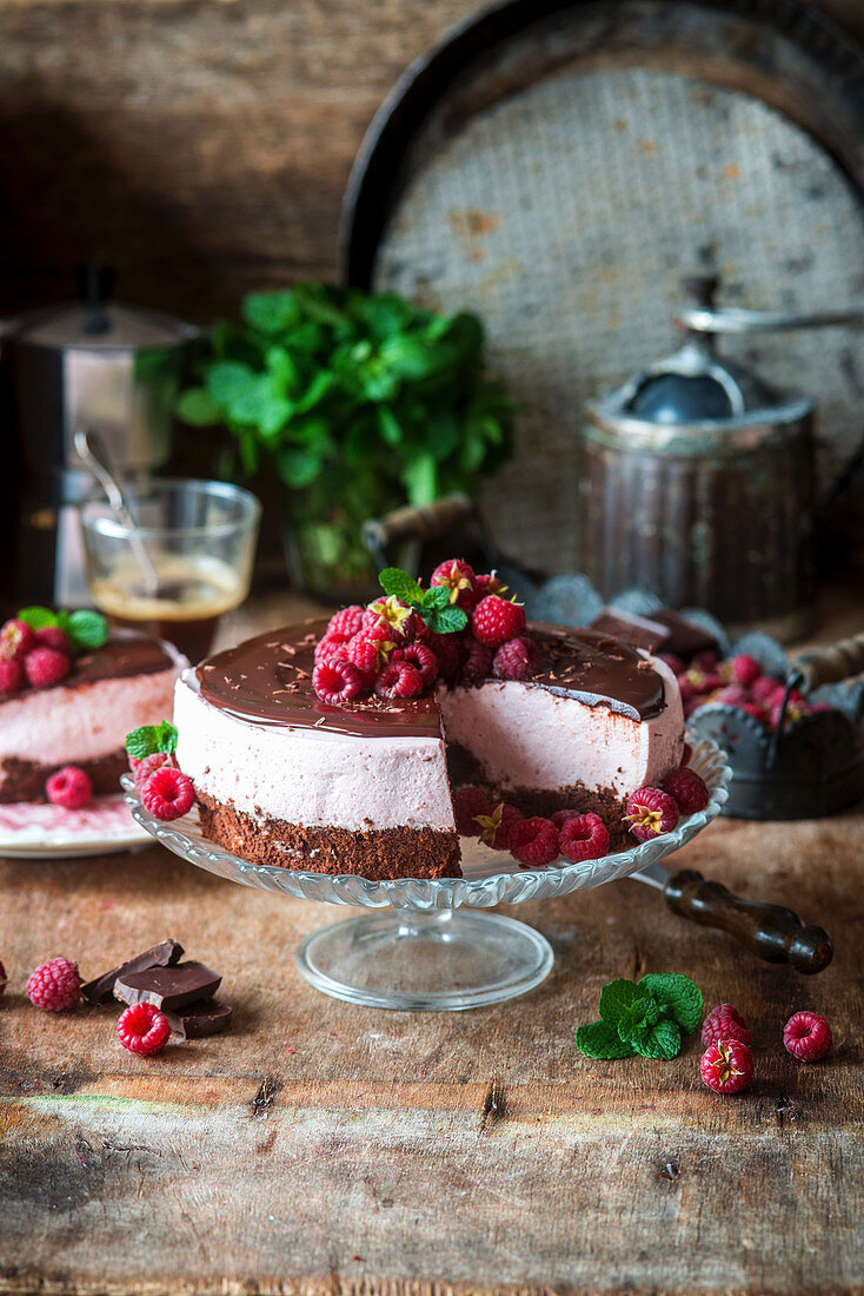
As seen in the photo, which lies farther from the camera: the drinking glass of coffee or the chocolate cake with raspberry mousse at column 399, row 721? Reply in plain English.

Between the drinking glass of coffee and the chocolate cake with raspberry mousse at column 399, row 721, the greater distance from the camera belongs to the drinking glass of coffee.

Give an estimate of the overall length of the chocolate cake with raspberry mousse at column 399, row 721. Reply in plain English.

At full length, the chocolate cake with raspberry mousse at column 399, row 721 measures close to 18.1 cm.

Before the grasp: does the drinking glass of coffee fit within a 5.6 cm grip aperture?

nope

